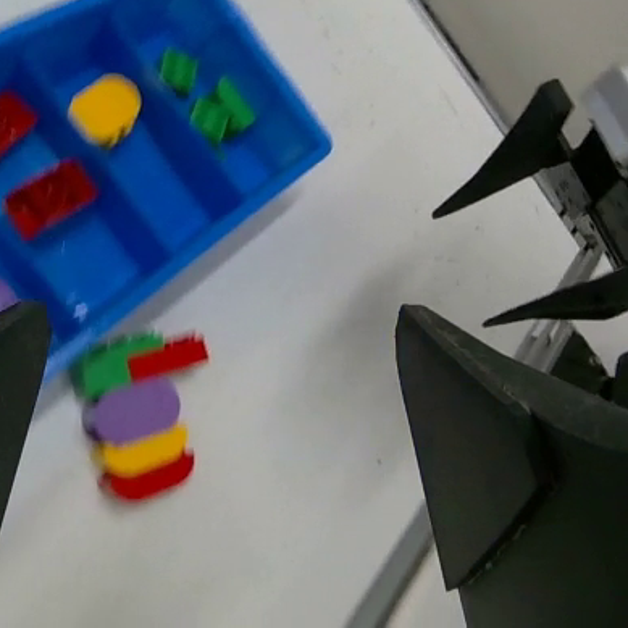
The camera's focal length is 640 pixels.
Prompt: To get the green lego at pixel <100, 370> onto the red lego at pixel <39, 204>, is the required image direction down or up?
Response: Up.

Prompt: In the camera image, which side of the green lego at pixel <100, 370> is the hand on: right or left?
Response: Right.

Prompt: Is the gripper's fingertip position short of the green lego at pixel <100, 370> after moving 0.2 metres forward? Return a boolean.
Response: False

